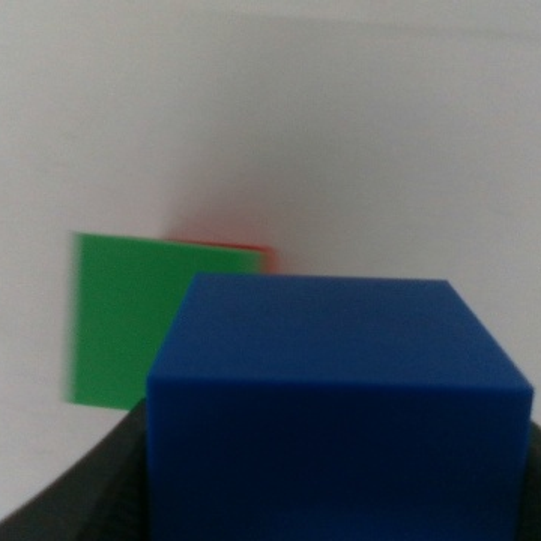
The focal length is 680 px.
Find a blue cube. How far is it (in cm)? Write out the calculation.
Location: (338, 391)
Edge pixels: (148, 408), (529, 408)
Size in the image = 529 - 148 = 381 px
True size ≈ 5.2 cm
Depth = focal length * true size / size in the image = 680 * 5.2 / 381 = 9.3 cm
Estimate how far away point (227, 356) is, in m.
0.097
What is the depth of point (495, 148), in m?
0.259
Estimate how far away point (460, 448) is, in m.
0.094
